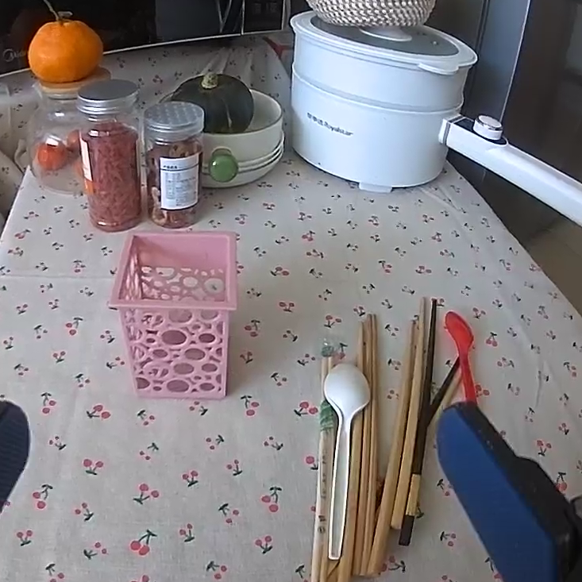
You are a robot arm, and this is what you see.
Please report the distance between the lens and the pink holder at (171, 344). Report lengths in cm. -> Roughly 31.3 centimeters.
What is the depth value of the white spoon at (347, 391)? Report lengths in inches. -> I'd estimate 13.3 inches.
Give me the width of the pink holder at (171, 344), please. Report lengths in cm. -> Best guess: 6.8 centimeters.
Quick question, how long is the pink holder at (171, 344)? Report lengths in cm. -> Around 11.9 centimeters long.
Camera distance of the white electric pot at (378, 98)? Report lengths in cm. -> 49.3 centimeters, roughly.
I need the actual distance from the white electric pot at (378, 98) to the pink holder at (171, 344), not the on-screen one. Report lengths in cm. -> Straight line: 35.7 centimeters.
